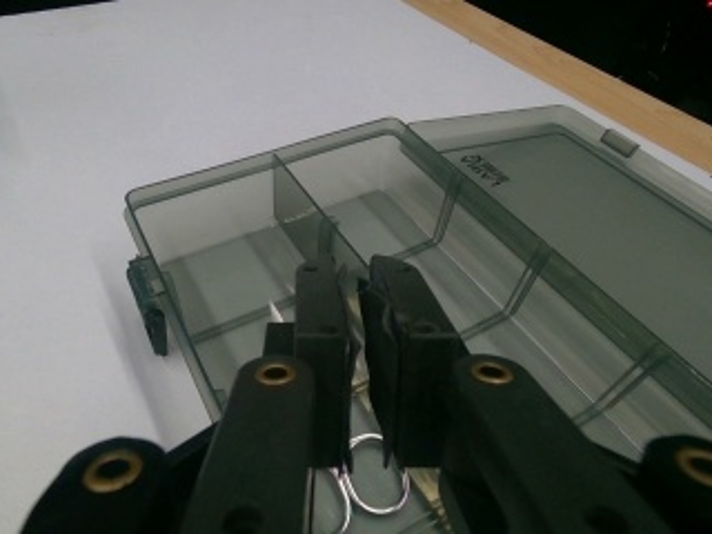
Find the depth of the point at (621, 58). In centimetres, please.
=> Approx. 148.1 centimetres.
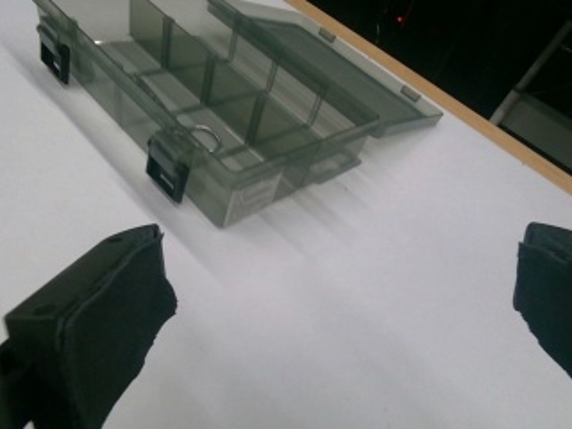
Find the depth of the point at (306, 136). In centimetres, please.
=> Approx. 22.3 centimetres.
